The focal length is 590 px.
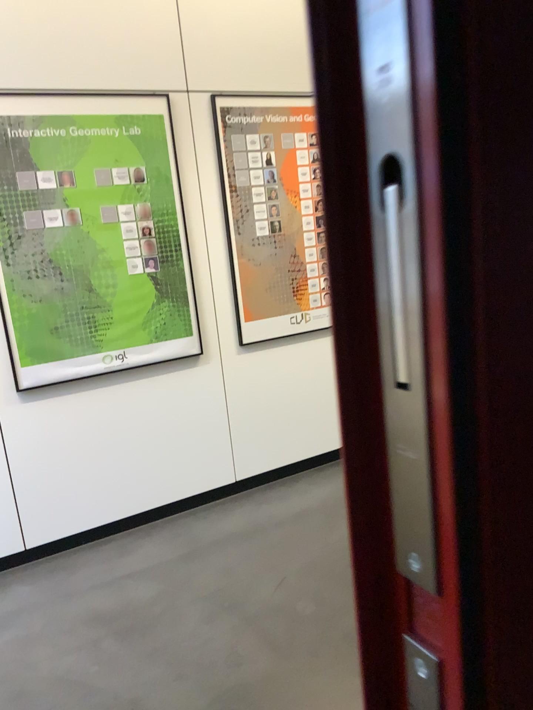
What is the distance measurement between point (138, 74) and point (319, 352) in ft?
5.78

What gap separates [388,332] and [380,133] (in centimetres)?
10

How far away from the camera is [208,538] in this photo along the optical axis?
9.39ft

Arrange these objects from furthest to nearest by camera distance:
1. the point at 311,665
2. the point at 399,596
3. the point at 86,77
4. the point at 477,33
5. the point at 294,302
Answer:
the point at 294,302 → the point at 86,77 → the point at 311,665 → the point at 399,596 → the point at 477,33

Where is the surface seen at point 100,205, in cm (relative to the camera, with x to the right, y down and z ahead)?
(-77, -66, 276)

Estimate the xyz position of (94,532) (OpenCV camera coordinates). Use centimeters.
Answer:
(-86, 94, 298)

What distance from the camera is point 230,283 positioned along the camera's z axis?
124 inches

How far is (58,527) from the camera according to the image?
288 cm

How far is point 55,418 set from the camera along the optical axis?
2.80 m

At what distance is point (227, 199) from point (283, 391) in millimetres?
1126

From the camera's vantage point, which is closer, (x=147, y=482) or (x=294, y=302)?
(x=147, y=482)

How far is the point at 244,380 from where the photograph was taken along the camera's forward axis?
329 cm

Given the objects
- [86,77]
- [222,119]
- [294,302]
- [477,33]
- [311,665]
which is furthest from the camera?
[294,302]

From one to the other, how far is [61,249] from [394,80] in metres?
2.64

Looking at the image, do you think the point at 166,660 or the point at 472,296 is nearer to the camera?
the point at 472,296

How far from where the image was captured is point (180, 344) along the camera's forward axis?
3.04m

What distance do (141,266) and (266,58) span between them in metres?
1.28

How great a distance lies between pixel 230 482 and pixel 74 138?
76.7 inches

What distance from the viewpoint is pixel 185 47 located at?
288cm

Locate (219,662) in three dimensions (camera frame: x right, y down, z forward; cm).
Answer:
(-16, 108, 202)

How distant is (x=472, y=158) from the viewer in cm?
25

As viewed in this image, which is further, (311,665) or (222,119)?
(222,119)

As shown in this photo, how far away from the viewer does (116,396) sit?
9.64ft
